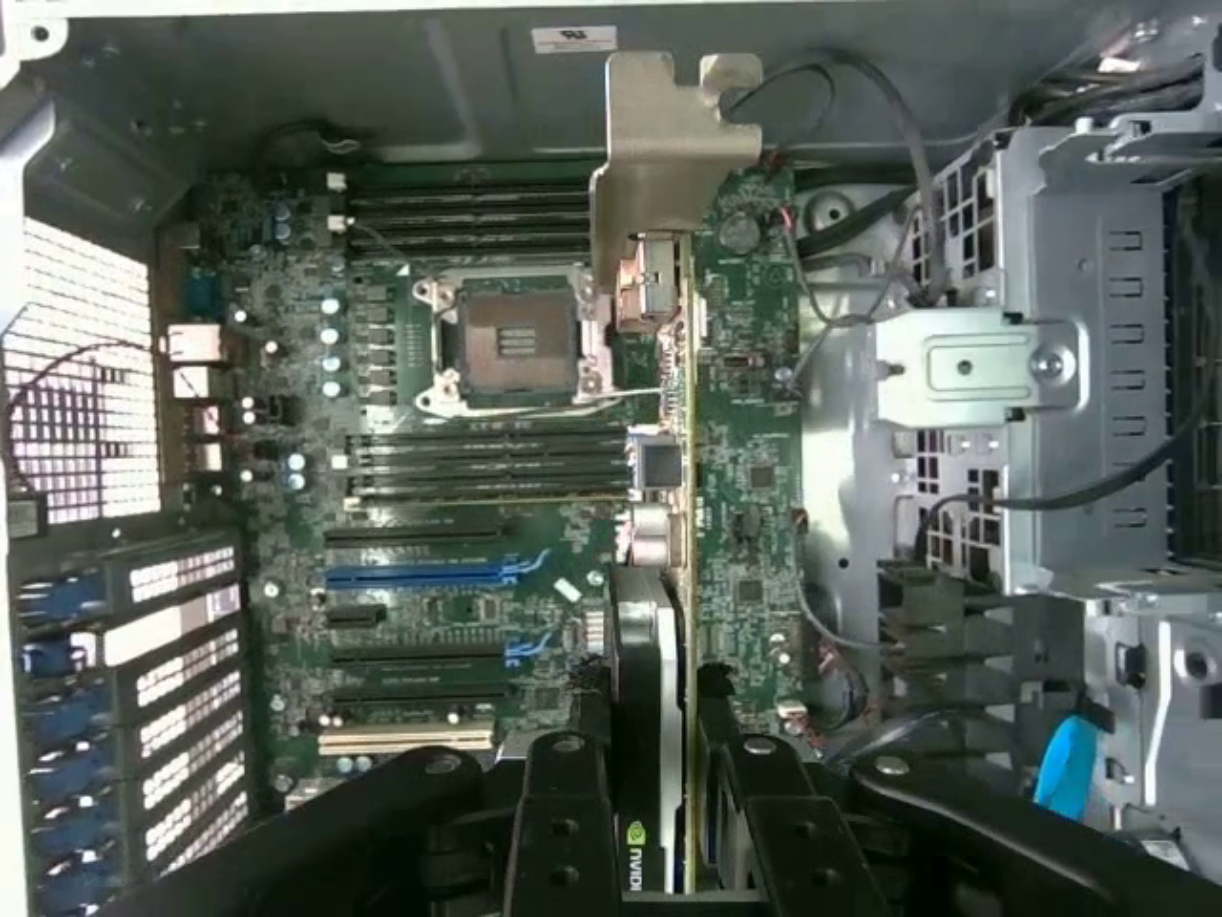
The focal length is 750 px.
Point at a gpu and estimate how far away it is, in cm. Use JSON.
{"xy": [650, 652], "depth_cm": 13.3}
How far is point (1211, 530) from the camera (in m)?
0.30
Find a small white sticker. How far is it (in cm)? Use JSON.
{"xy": [575, 39], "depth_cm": 27.1}
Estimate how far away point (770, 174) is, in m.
0.38
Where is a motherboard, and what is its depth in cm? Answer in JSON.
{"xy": [480, 497], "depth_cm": 38.0}
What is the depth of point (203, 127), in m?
0.33
